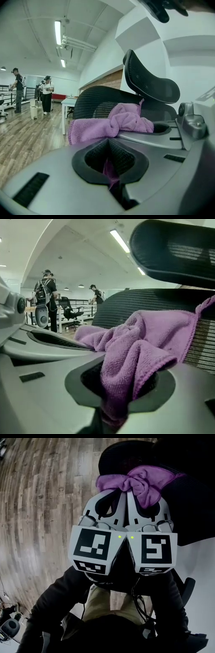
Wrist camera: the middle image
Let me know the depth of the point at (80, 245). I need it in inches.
91.3 inches
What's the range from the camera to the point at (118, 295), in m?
0.148 meters
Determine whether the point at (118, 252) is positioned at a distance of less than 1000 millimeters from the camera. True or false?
False
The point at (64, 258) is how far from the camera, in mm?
2981 millimeters
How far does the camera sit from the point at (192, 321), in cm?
7.3 centimeters
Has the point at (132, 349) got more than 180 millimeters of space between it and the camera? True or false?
False
